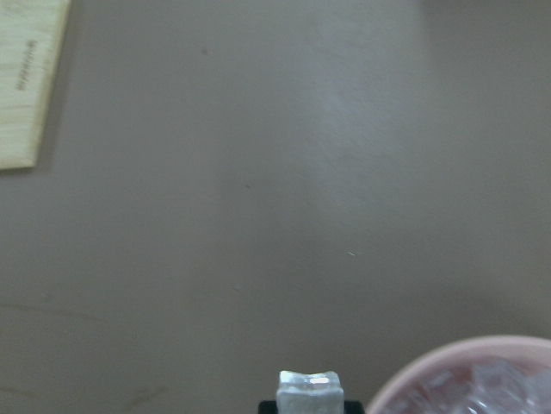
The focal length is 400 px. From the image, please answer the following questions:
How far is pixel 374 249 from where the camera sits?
1.116ft

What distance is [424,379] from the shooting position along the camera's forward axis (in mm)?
254

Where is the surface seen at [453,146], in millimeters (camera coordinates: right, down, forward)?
(162, -55, 366)

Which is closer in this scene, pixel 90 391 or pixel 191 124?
pixel 90 391

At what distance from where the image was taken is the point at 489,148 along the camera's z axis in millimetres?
360

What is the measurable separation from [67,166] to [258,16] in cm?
26.6

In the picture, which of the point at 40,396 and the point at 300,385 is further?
the point at 40,396

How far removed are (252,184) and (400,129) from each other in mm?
150

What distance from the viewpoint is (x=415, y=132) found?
375 mm

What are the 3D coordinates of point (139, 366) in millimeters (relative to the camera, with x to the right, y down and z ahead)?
(-114, 133, 329)

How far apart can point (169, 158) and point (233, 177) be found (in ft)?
0.235

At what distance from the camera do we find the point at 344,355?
0.313m

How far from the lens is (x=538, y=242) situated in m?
0.325

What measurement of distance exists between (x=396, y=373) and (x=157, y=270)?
21.7 cm

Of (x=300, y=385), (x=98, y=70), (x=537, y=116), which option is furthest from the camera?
(x=98, y=70)

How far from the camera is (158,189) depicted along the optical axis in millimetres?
389

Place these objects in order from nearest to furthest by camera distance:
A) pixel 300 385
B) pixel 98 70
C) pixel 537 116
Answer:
pixel 300 385
pixel 537 116
pixel 98 70

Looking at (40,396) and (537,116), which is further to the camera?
(537,116)

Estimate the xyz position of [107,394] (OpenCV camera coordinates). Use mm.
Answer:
(-138, 154, 324)

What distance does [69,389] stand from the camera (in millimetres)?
330

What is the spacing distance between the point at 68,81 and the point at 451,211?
1.408 feet

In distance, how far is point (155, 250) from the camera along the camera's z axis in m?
0.365

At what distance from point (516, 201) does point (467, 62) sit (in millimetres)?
151
